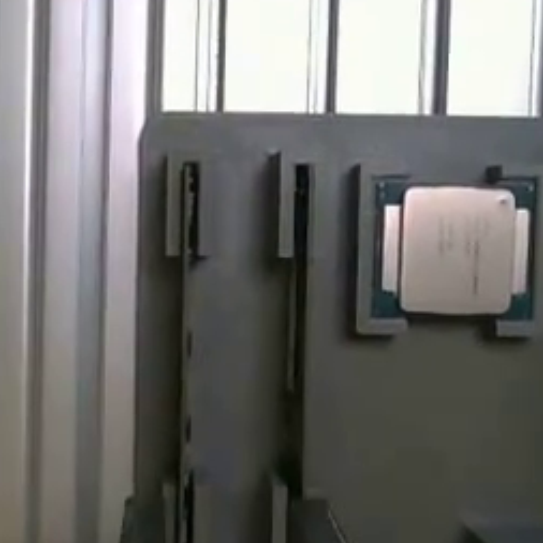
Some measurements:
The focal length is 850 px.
[request] Imagine arms parked at each side of the frame. Which arm, right or left, would need to stretch less to reach the square silver processor?
[reply] right
[request] Would a gripper starting at the right edge of the image have more or less risk of hitting the square silver processor than one at the left edge?
[reply] more
